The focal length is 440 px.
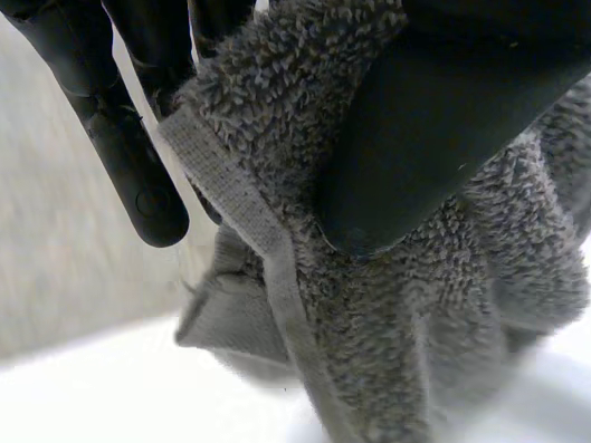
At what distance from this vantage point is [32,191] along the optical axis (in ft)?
1.97

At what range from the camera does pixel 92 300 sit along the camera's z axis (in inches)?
25.25

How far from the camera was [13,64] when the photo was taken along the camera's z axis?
578 millimetres

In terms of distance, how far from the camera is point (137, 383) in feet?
1.68

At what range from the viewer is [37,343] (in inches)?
24.19

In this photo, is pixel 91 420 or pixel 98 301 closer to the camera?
pixel 91 420

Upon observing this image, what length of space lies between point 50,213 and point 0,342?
192 millimetres

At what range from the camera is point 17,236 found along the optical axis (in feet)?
1.96

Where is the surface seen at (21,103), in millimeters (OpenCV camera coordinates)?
(-371, -161, 586)

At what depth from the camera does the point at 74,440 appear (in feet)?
1.39

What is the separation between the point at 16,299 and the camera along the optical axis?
0.60 m

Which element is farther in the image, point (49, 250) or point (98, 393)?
point (49, 250)

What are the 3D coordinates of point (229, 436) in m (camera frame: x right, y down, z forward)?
(-0.063, 0.207, 0.414)

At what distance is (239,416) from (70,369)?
0.859 ft

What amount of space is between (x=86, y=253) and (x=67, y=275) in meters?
0.04

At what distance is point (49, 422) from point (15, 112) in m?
0.40
